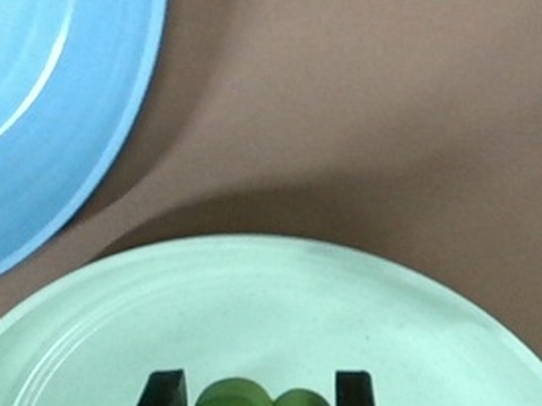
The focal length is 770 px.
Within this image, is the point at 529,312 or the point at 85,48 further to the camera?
the point at 529,312

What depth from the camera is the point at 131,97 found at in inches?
7.07

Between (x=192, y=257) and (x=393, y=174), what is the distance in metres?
0.06

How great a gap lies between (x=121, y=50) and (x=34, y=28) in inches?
1.23

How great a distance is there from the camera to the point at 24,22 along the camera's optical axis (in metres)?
0.20

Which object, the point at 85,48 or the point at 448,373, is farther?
the point at 448,373

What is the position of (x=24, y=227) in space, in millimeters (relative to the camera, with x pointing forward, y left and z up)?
(199, 63, -6)

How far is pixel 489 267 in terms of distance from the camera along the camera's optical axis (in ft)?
0.70

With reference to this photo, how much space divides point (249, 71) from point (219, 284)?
0.195ft

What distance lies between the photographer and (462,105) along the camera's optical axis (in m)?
0.20

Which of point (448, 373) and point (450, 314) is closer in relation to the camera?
point (450, 314)

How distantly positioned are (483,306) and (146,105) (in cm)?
11.1

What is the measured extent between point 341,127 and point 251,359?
0.237ft

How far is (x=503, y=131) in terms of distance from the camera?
7.95 inches

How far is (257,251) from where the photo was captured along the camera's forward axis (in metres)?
0.20

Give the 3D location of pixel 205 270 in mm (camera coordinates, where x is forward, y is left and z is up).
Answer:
(212, 17, -18)

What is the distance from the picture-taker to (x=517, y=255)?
8.36 inches

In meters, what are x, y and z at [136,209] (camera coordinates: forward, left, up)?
(0.221, 0.038, -0.002)

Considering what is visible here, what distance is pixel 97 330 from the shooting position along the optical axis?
0.738 ft

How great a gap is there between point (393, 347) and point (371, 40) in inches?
3.40

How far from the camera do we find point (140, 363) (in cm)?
23.0
